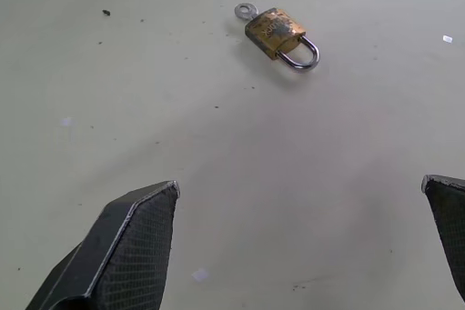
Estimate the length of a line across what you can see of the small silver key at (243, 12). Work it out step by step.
Real span ≈ 1.1 cm
Opposite edges: (235, 12), (257, 12)
Span in the image = 257 - 235 = 22 px
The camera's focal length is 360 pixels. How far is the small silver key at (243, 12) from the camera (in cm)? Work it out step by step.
Distance = focal length * real span / span in the image = 360 * 1.1 / 22 = 18.0 cm
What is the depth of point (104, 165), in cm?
14.1
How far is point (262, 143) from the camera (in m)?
0.147
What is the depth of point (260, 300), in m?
0.113
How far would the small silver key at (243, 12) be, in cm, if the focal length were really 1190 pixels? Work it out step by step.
Distance = focal length * real span / span in the image = 1190 * 1.1 / 22 = 59.5 cm
